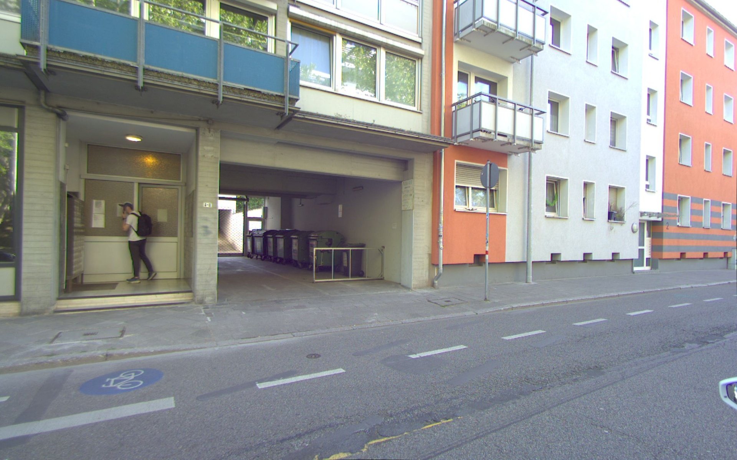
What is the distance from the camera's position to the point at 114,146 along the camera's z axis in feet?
28.9

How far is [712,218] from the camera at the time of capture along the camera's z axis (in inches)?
776

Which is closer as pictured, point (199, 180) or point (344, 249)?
point (199, 180)

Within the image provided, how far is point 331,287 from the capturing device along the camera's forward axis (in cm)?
937

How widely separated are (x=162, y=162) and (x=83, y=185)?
1676mm

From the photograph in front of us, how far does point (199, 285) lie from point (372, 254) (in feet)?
19.1

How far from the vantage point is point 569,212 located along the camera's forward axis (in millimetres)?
13367

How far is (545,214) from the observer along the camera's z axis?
1265cm

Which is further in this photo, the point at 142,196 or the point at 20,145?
the point at 142,196

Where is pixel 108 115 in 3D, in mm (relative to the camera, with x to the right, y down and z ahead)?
(-4787, -2055, 6879)

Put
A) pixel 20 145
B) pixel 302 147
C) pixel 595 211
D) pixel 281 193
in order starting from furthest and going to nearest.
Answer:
1. pixel 281 193
2. pixel 595 211
3. pixel 302 147
4. pixel 20 145

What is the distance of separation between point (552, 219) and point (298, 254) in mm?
9233

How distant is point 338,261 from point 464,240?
207 inches

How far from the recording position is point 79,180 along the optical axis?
8.47 meters

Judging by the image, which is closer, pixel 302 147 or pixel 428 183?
pixel 302 147

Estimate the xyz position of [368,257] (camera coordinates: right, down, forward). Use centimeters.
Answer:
(-10, 77, 1236)

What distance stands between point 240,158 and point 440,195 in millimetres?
5115

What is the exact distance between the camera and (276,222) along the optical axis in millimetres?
19294

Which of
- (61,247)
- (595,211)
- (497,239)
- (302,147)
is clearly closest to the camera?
(61,247)

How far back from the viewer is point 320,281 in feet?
33.3

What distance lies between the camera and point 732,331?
643 centimetres

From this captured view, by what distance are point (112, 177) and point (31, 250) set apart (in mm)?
3013

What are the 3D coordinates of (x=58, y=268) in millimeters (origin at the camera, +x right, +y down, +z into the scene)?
(-5578, 608, 6734)
